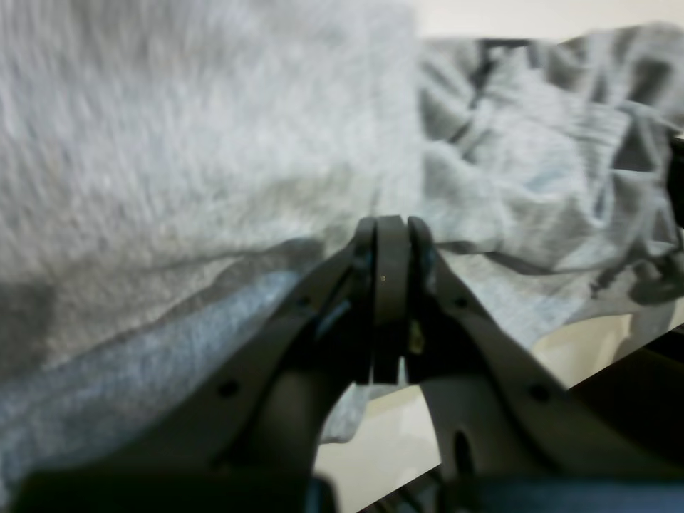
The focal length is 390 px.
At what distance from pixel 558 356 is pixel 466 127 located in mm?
198

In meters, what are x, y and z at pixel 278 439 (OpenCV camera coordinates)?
(-0.010, 0.031, 0.067)

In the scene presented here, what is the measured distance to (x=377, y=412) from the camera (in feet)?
0.713

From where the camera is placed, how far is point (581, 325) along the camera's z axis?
0.953ft

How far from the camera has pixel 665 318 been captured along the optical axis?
1.144 feet

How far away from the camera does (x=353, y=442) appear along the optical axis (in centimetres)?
21.3

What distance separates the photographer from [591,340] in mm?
299

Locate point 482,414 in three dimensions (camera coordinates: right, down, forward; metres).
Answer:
(0.025, 0.028, 0.066)

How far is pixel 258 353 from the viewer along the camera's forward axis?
0.073 metres

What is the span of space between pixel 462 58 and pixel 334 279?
0.564 ft

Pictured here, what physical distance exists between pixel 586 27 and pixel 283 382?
32.2 cm

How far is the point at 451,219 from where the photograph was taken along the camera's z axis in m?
0.199

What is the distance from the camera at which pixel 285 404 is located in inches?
2.76

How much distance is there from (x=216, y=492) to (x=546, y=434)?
0.043 m

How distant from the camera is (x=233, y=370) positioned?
70mm

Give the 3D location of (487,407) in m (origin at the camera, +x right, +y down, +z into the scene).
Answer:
(0.025, 0.026, 0.064)

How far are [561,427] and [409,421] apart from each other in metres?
0.190
